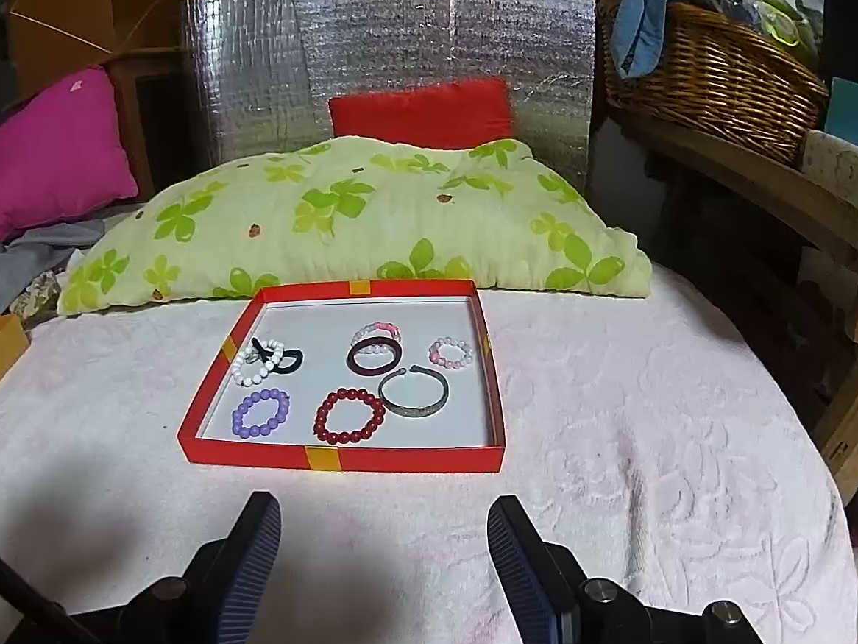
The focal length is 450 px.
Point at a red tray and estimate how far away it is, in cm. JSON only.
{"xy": [342, 456], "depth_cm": 34.0}
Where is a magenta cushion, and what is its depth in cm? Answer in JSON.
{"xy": [55, 151], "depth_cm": 67.2}
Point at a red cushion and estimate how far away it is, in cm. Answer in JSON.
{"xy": [419, 110], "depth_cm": 88.4}
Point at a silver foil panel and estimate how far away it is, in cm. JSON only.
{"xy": [388, 26], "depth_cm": 80.8}
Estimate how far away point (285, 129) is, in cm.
101.0
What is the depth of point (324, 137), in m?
1.01
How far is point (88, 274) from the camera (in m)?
0.60
